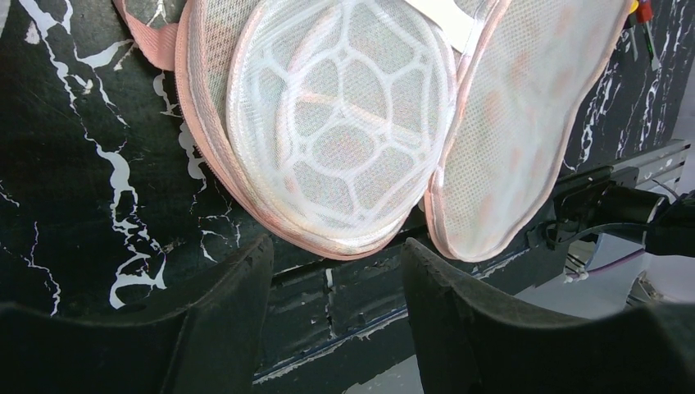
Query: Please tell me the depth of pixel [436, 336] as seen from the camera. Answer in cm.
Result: 9.5 centimeters.
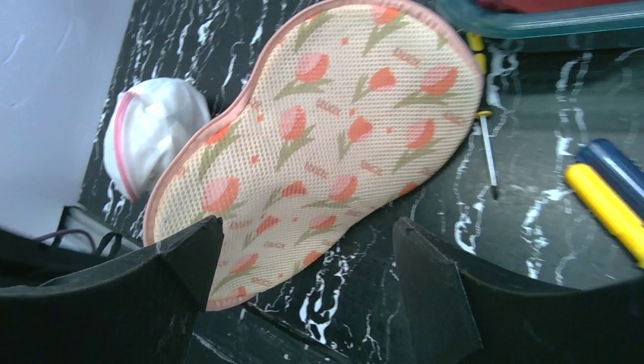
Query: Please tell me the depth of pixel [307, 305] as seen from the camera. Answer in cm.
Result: 35.8 centimeters.
